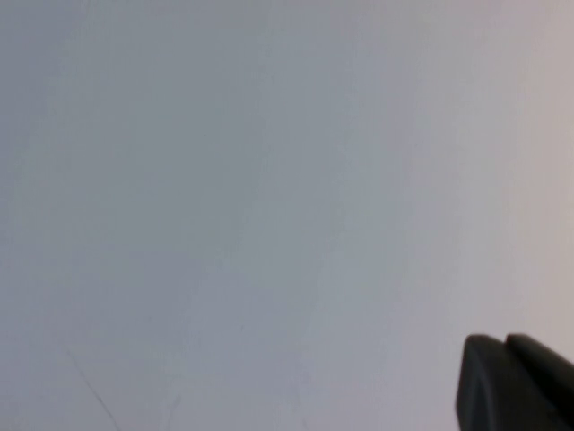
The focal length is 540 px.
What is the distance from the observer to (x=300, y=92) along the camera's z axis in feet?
1.68

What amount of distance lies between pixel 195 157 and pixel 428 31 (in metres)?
0.25

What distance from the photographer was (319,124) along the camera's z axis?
0.52 meters

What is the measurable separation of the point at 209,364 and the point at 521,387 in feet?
1.56

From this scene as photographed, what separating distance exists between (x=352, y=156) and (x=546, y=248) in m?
0.22

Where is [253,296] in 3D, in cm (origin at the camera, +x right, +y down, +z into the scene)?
(-3.2, 6.9, 53.7)

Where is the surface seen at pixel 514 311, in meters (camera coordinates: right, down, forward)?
(0.235, 0.086, 0.562)

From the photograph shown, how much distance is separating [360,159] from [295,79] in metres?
0.10

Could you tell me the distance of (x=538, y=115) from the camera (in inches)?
21.06

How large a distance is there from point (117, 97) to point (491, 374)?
46.9 centimetres

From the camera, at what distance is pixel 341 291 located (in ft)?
1.79

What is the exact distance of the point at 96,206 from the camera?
512 millimetres

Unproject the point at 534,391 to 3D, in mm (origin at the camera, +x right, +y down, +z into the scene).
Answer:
(42, 27, 91)

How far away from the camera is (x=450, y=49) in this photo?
517mm

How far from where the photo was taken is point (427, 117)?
0.53 metres

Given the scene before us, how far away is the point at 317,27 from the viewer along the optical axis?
501 millimetres

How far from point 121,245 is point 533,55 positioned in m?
0.43

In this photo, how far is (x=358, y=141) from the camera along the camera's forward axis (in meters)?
0.53
